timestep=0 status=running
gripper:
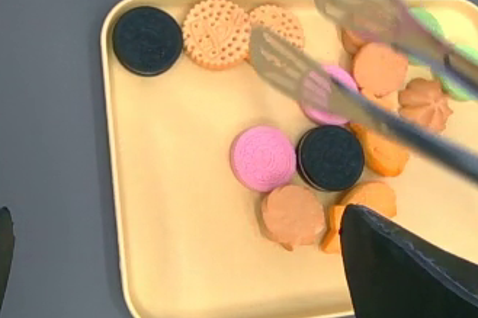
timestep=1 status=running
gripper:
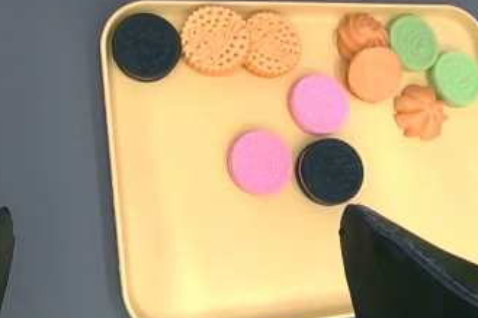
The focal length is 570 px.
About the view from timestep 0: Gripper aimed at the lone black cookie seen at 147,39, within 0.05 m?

nope

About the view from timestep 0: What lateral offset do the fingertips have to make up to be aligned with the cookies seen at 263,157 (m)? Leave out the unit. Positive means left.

-0.06

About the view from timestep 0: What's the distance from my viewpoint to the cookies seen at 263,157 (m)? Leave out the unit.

0.37

